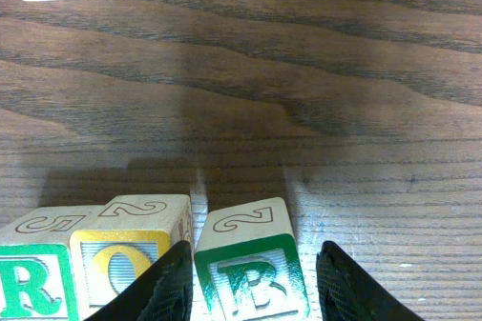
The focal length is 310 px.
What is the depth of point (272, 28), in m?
0.106
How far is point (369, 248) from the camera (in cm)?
12.2
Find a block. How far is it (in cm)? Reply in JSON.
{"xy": [246, 255], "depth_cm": 8.7}
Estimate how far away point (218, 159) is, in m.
0.115
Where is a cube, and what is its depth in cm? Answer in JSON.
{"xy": [71, 248], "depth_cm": 8.9}
